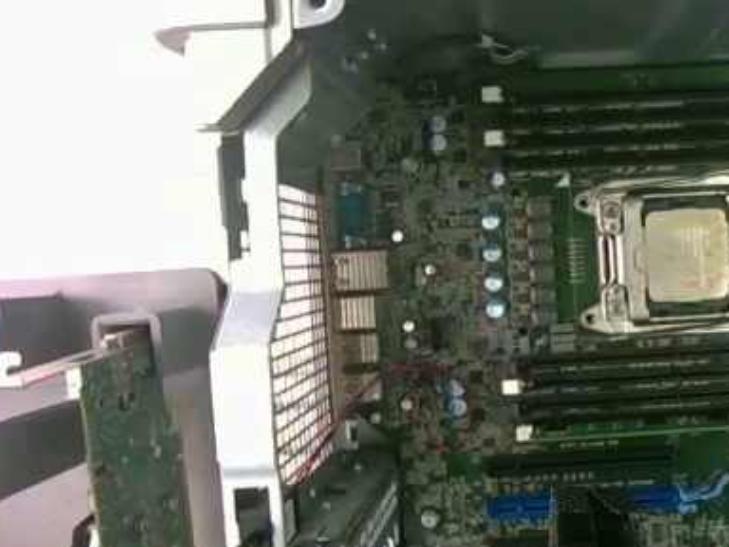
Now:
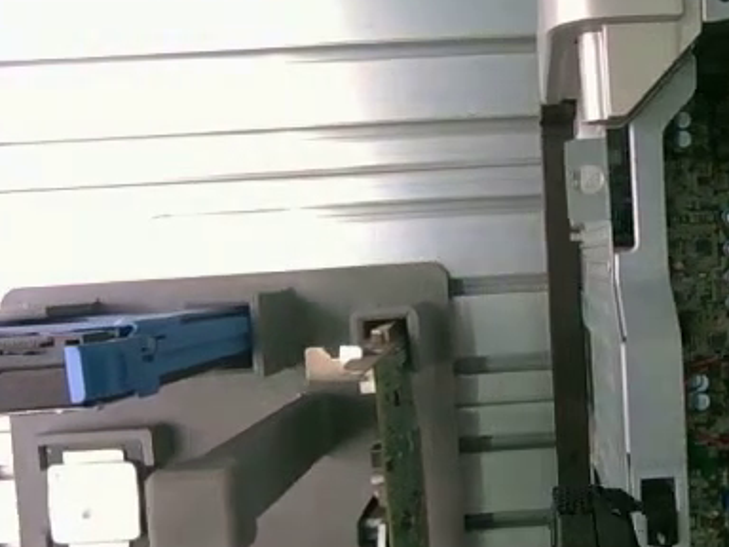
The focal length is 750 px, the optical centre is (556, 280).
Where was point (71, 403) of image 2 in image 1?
out of view
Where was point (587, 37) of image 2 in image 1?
[187, 44]
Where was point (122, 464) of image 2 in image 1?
out of view
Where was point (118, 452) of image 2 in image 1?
out of view
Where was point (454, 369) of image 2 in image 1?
hidden
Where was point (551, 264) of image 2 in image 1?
hidden
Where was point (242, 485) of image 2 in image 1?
out of view
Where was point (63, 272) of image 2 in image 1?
out of view
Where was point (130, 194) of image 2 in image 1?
out of view
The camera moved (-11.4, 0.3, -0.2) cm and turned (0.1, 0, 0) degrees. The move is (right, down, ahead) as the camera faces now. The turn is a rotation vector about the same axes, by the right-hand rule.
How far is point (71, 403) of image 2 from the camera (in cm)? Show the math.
Same point in image 1: out of view, so can't triangulate
Depth ≈ 21.7 cm
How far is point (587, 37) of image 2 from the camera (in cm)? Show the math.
Same point in image 1: (187, 44)
Lens distortion: small
Without the rotation = (187, 44) rotated by (-0.1, 0, 0) degrees = (187, 45)
Parallax in x = 187 − 587 = -400 px
Pixels from centre = 187 − 556 = -369 px
Depth = (focal length × move right − pixels from centre × move ahead) ÷ parallax = (750 × (-11.4) − (-369) × (-0.2)) ÷ (-400) = (-8550 − 73.8) ÷ (-400) = -8623.8 ÷ (-400) = 21.6 cm
